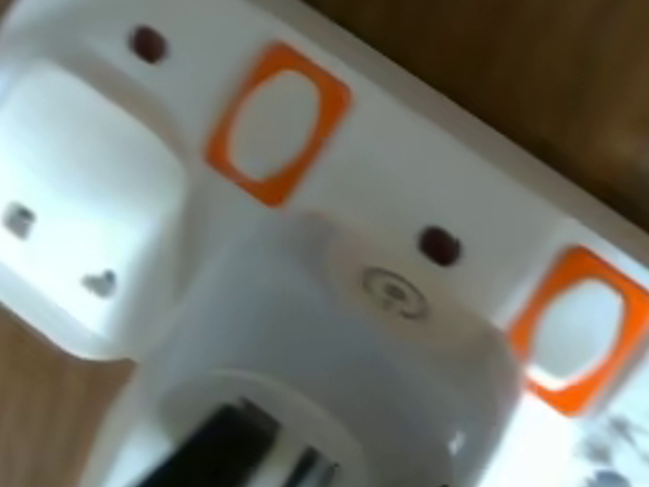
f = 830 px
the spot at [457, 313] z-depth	10.3cm
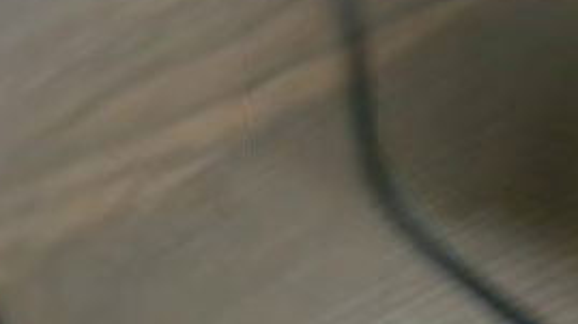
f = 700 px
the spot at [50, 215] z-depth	32.4cm
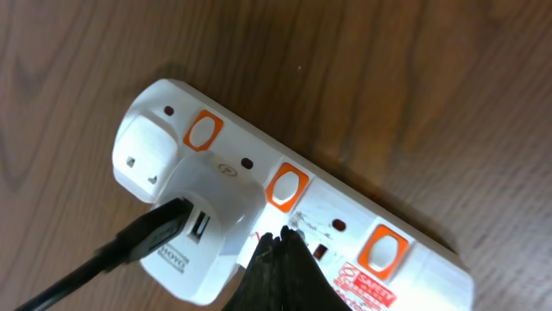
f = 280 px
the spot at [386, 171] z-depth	14.5cm
